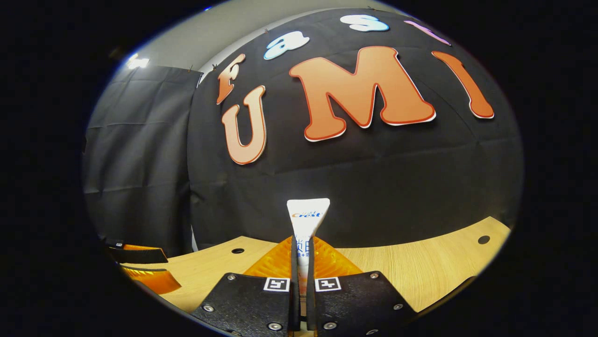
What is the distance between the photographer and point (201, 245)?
0.645 metres

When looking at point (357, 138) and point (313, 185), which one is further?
point (313, 185)

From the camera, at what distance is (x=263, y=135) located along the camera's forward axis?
499mm

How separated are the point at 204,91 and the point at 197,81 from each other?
27.0cm

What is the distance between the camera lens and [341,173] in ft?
1.269

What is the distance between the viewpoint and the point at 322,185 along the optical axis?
0.421m

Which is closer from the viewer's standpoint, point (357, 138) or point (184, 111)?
point (357, 138)

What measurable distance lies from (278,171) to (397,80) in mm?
483

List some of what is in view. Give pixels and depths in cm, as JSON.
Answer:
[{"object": "white toothpaste tube", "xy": [307, 216], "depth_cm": 16.0}]

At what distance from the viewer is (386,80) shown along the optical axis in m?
0.264

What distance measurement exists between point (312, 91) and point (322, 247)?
17.20 inches

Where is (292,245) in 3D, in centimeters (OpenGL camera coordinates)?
(-0.8, -7.1, -11.4)

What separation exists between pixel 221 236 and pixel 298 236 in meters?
0.760

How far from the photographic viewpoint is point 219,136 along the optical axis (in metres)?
0.649

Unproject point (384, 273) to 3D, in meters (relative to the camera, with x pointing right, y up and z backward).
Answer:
(0.199, -0.272, -0.235)

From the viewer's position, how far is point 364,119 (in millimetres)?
325

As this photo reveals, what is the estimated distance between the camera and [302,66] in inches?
14.71

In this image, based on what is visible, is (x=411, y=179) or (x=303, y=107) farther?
(x=303, y=107)
